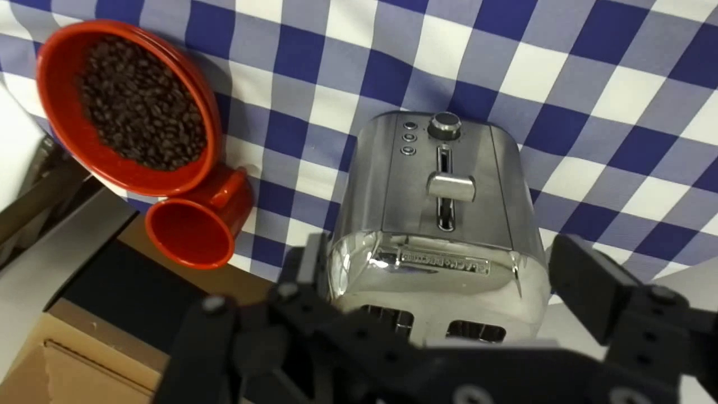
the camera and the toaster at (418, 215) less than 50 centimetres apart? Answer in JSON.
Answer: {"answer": true}
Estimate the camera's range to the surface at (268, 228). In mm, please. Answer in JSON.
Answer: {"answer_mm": 499}
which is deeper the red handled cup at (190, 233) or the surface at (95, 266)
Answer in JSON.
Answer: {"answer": "surface at (95, 266)"}
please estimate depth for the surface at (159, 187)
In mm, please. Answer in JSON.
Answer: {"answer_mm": 406}
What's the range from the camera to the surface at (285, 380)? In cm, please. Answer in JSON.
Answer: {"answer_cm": 11}
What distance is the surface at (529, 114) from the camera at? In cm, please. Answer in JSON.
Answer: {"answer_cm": 36}
